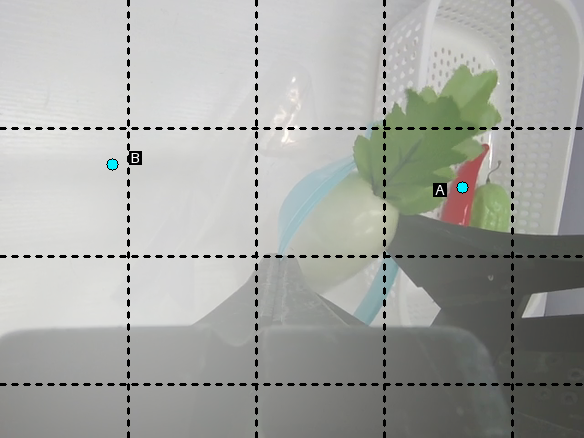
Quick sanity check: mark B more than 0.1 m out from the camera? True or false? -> true
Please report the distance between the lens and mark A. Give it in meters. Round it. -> 0.41 m
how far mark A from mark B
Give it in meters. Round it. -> 0.36 m
